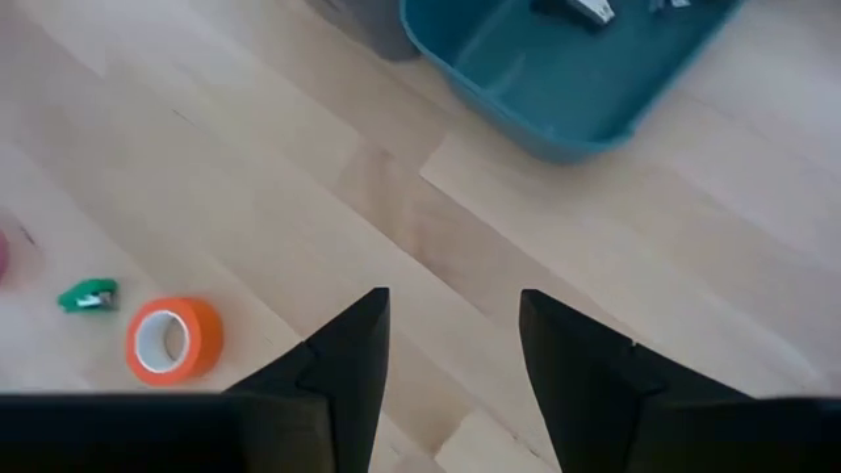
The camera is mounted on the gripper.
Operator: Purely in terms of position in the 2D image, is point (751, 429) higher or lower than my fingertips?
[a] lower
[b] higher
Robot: [a] lower
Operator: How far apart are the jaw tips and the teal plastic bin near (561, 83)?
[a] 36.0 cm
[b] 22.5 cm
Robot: [b] 22.5 cm
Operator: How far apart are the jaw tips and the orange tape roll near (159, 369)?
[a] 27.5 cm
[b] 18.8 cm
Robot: [a] 27.5 cm
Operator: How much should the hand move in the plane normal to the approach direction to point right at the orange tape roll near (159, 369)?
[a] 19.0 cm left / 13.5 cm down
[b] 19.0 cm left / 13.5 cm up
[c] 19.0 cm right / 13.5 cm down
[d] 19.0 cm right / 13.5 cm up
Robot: [a] 19.0 cm left / 13.5 cm down
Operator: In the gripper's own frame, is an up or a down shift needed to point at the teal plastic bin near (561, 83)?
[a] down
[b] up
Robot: [b] up
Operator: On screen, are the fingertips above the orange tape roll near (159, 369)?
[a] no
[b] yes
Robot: [b] yes
